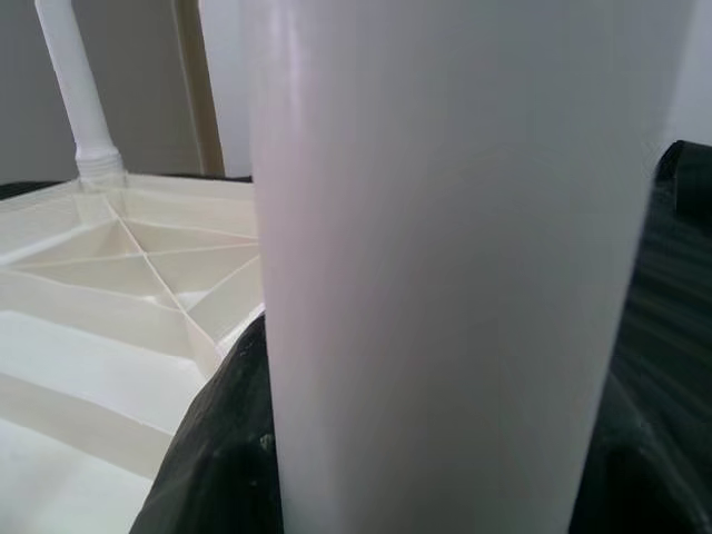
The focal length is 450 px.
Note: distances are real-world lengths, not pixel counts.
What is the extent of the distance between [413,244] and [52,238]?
0.409 m

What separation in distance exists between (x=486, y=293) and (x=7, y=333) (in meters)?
0.284

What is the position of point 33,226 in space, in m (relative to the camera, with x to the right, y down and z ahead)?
(-0.255, -0.027, 0.352)

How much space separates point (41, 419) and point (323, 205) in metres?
0.192

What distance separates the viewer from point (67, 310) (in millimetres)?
259

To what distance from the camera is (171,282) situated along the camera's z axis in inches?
11.34

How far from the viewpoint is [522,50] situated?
4.1cm

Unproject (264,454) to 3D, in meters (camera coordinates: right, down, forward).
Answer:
(-0.012, 0.026, 0.059)

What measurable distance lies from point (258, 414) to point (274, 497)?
0.012 m

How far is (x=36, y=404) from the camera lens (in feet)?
0.599

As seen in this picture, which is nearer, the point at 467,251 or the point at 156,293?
the point at 467,251

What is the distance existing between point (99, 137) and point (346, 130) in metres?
0.515

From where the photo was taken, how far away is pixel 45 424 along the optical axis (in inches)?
7.18

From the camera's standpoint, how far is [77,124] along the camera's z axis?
1.476 feet

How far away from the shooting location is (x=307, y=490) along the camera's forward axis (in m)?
0.059

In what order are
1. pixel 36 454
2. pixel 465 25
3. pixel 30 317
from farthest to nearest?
pixel 30 317 → pixel 36 454 → pixel 465 25

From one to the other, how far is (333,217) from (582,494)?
0.173ft

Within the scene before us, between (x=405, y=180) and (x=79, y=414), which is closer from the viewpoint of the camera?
(x=405, y=180)

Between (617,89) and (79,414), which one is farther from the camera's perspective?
(79,414)

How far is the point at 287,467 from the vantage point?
0.060 m

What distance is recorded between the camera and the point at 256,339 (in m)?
0.071

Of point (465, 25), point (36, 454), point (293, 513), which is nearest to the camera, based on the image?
point (465, 25)

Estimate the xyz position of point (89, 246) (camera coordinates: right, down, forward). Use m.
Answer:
(-0.208, -0.011, 0.348)
